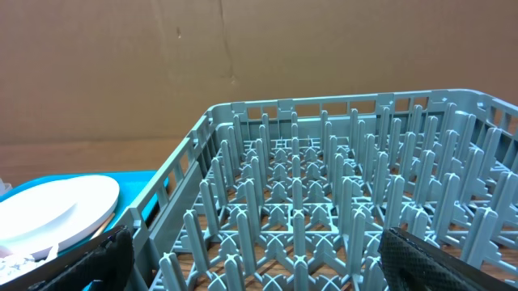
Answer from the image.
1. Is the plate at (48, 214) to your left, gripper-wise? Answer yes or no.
yes
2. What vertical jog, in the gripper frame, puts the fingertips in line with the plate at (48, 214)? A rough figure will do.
16 cm down.
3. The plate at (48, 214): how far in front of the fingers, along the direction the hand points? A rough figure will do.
Approx. 20 cm.
